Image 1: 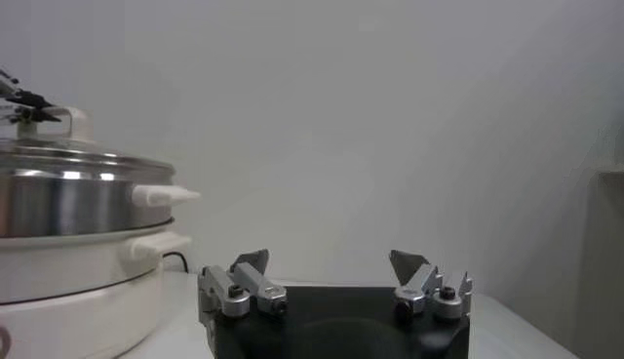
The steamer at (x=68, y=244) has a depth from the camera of 11.7 inches.
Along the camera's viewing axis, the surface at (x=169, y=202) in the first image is 13.8 inches out.
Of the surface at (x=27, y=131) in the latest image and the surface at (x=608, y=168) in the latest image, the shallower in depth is the surface at (x=27, y=131) in the latest image.
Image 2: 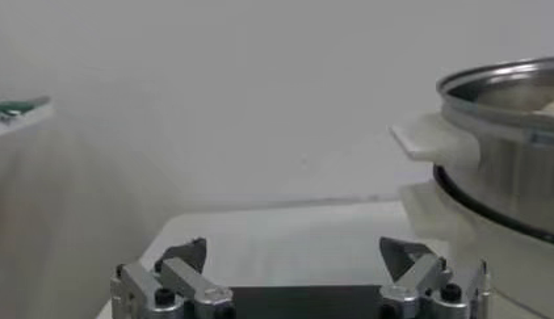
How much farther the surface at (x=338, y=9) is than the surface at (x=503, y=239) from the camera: 13.1 inches.
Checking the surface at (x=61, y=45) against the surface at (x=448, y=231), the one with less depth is the surface at (x=448, y=231).
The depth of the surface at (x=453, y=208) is 12.3 inches.
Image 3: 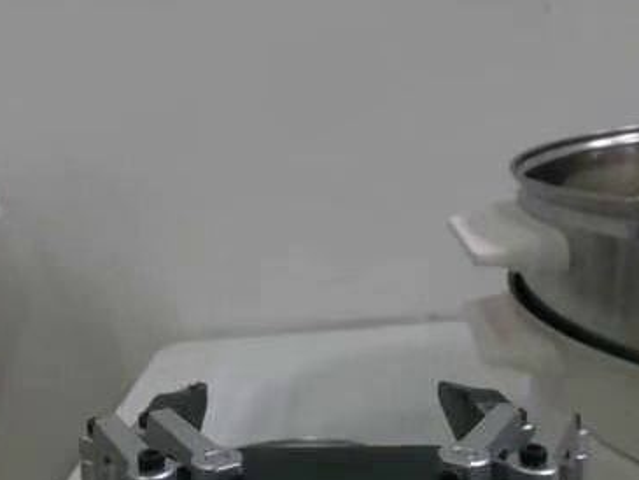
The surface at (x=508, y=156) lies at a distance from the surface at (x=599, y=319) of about 15.3 inches.
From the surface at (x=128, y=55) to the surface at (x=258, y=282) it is 11.6 inches.
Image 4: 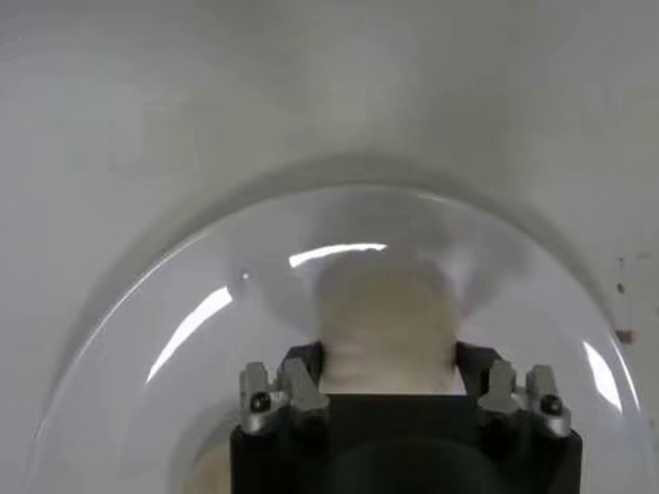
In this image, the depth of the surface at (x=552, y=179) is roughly 10.1 inches.
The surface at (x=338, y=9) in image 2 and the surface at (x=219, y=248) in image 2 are 14.5 inches apart.
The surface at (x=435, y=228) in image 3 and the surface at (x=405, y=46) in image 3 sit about 7.8 inches from each other.
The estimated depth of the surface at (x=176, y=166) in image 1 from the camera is 28.3 inches.
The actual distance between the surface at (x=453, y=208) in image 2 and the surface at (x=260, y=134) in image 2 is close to 15.7 inches.
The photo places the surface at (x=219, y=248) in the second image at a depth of 23.0 inches.
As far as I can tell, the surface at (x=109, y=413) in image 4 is 8.8 inches from the camera.
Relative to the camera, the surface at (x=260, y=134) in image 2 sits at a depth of 26.4 inches.
